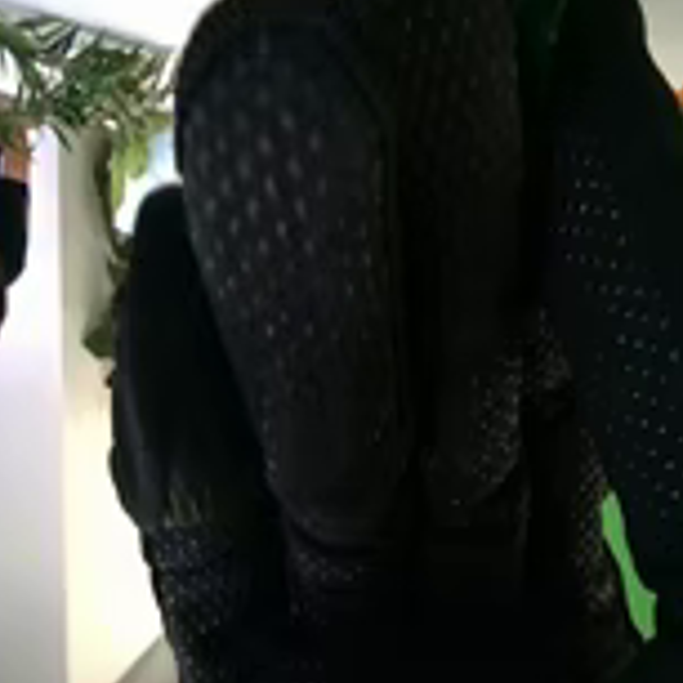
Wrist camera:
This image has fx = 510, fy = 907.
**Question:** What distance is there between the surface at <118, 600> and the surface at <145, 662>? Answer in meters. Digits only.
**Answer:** 0.42

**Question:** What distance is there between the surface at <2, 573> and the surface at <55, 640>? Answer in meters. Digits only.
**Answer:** 0.38

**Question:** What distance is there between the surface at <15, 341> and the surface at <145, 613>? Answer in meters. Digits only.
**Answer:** 1.33

